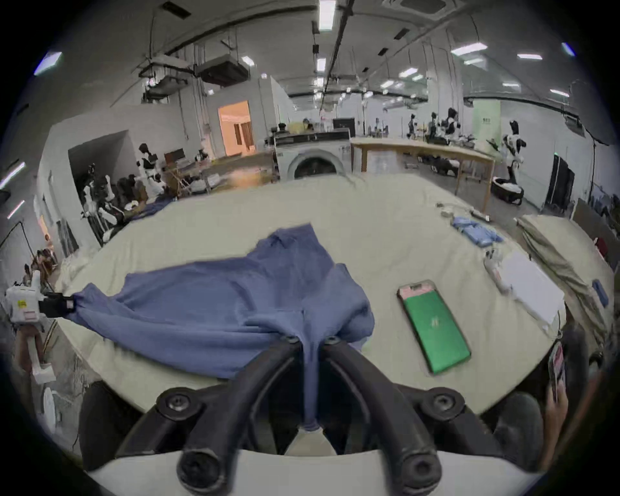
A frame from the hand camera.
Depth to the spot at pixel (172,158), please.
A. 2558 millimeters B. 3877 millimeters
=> B
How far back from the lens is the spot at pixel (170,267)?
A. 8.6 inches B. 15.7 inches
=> B
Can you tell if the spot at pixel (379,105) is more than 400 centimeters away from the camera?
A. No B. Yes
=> B
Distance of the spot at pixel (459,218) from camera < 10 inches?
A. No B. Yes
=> A
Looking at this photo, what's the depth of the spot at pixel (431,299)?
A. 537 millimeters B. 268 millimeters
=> B
